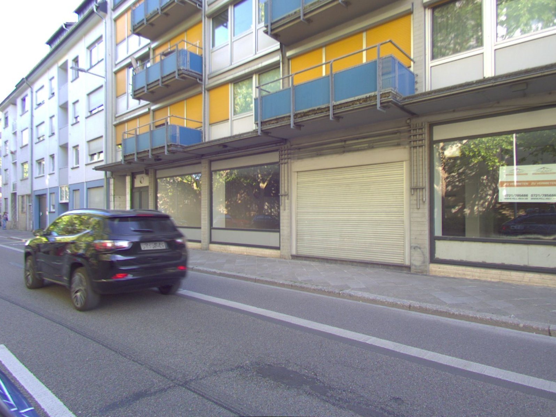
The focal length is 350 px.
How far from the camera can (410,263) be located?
8.10 meters

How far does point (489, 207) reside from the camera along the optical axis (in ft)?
44.8

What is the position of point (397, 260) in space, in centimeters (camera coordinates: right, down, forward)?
(287, 121, 842)

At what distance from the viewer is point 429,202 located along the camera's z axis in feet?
25.7

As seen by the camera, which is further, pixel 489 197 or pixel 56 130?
pixel 56 130

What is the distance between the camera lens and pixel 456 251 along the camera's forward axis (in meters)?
7.57

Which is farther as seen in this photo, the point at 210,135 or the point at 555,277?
the point at 210,135

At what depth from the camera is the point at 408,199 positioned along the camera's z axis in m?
8.21

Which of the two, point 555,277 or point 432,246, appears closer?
point 555,277

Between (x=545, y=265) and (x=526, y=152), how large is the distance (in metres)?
6.58

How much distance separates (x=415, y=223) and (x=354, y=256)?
1.83m

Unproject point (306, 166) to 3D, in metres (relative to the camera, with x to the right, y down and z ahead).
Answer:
(0.84, -1.20, 10.15)

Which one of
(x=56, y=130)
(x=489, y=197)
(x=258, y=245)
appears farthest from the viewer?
(x=56, y=130)

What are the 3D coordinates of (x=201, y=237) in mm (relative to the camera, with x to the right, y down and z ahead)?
(-1160, 424, 5256)

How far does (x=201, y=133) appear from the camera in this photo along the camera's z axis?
1320 cm

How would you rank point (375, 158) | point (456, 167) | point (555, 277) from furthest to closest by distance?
point (456, 167) > point (375, 158) > point (555, 277)

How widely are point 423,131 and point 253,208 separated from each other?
13.7m

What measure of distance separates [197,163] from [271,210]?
28.9ft

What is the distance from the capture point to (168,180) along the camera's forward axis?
1606 cm

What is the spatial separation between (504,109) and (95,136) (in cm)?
1990

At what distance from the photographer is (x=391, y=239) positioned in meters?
8.48

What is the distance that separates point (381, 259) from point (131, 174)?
13283mm

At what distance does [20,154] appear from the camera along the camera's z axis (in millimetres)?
31166
